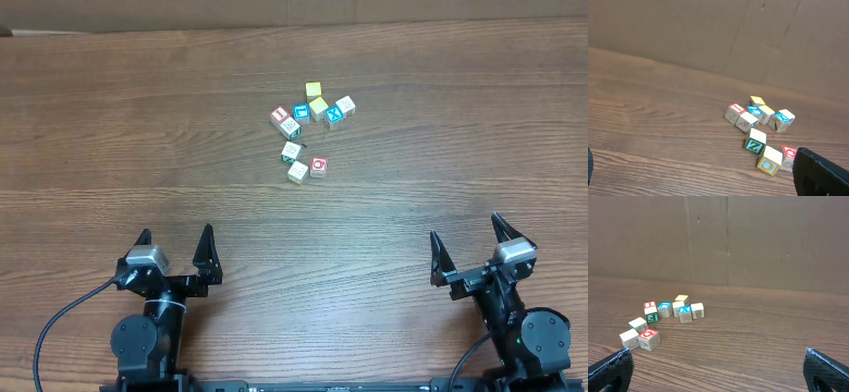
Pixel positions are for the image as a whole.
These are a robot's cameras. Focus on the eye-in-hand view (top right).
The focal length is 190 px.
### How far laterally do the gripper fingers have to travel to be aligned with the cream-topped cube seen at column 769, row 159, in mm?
129mm right.

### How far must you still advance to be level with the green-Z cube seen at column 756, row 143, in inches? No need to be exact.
8in along the approach axis.

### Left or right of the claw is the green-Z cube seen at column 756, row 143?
Easy: right.

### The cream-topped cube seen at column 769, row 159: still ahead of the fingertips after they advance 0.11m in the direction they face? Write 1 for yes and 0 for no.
1

